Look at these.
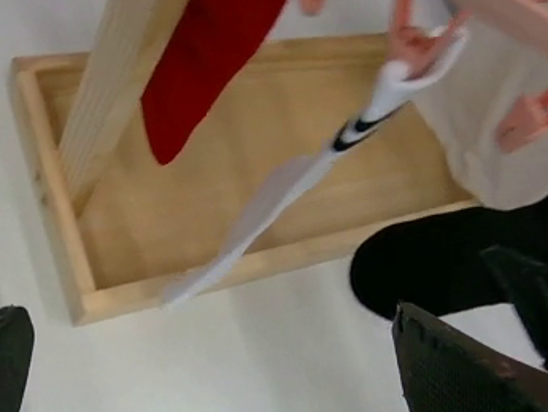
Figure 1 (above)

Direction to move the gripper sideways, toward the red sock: right.
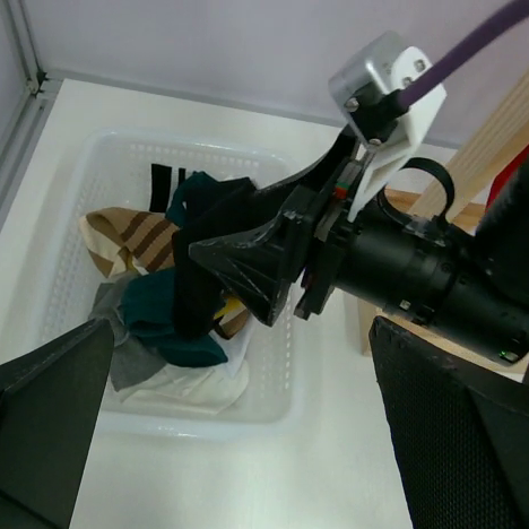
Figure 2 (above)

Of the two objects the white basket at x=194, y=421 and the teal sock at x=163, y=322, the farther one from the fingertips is the teal sock.
